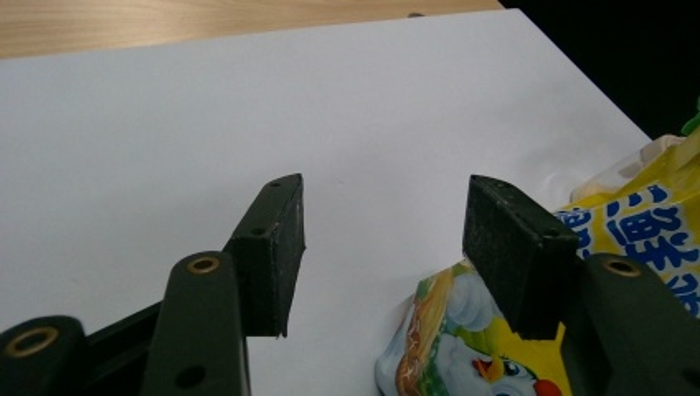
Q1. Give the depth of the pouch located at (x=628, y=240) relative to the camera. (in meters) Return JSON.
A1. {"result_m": 0.128}

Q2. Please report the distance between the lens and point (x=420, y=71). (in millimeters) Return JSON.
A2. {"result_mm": 388}

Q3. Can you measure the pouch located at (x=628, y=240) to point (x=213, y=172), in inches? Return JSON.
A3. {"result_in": 8.6}

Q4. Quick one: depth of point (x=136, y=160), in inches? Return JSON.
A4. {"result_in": 8.5}

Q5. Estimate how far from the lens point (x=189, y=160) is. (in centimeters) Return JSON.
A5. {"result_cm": 22.9}

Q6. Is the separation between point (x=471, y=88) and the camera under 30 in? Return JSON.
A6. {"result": true}

